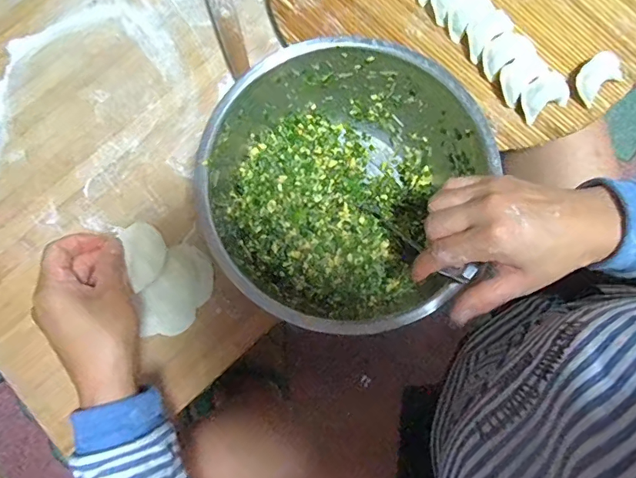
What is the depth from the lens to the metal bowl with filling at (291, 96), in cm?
41.6
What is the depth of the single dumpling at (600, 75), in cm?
47.0
